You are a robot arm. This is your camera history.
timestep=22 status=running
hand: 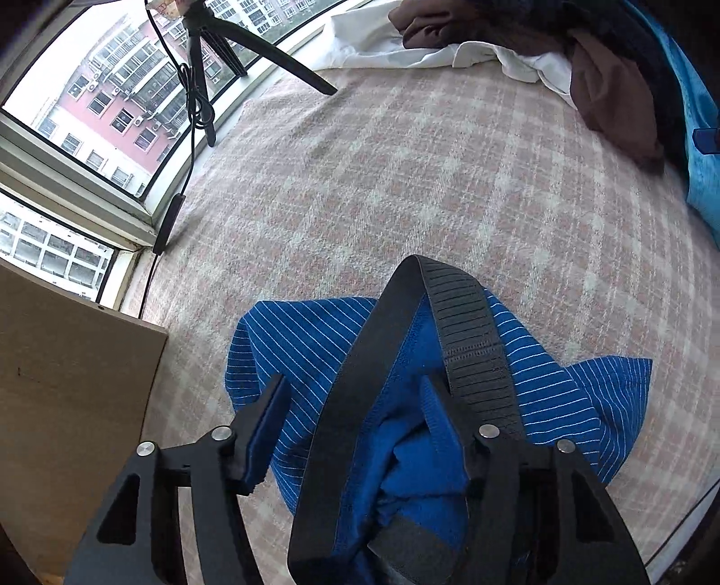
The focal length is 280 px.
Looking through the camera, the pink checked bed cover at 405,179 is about 19 cm away.
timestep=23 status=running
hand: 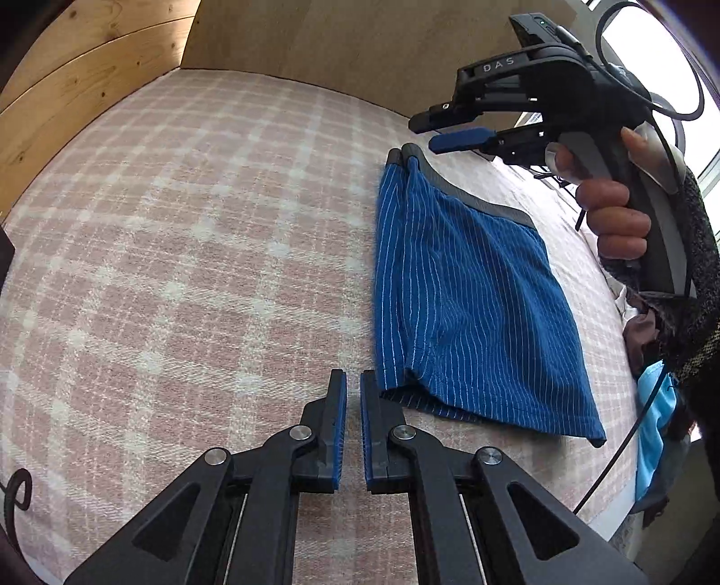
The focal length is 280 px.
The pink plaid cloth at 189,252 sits 15 cm from the camera.
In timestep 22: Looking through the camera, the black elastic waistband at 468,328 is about 12 cm away.
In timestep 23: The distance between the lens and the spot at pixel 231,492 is 6 cm.
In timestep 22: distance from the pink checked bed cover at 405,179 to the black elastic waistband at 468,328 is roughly 13 cm
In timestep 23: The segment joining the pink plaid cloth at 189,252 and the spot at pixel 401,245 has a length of 15 cm.
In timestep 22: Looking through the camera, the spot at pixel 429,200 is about 18 cm away.
